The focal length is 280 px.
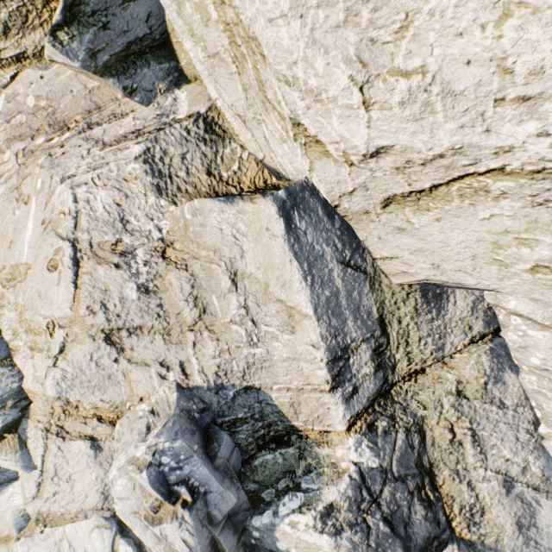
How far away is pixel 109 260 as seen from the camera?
6.31m

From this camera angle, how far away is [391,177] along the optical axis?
15.1 ft

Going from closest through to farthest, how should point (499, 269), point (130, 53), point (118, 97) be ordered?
point (499, 269) → point (130, 53) → point (118, 97)

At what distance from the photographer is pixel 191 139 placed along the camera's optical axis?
596 cm

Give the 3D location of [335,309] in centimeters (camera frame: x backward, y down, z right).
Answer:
(-578, 70, 125)

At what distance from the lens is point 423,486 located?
22.7 feet

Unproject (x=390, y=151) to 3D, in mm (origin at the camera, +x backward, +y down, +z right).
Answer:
(-4191, -1893, 1736)

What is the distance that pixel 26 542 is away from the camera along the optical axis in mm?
7215

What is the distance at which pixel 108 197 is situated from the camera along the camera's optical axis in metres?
6.14

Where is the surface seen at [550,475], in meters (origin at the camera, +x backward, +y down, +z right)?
(-7.19, 5.20, 7.15)

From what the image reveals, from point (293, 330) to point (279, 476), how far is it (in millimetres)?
3911

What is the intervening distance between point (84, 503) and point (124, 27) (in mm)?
10854

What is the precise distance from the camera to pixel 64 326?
648 centimetres

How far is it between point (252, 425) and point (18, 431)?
614 centimetres

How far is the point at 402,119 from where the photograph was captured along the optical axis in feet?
12.3

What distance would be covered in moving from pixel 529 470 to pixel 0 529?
1436 centimetres

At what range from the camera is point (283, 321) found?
5.77 m

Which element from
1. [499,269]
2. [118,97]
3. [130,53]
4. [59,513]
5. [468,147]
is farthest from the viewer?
[59,513]

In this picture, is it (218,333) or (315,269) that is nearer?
(315,269)

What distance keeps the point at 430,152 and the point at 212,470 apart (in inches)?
278

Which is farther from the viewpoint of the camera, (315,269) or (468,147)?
(315,269)

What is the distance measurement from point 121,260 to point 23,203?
3.28 m

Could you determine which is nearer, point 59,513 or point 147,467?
point 147,467
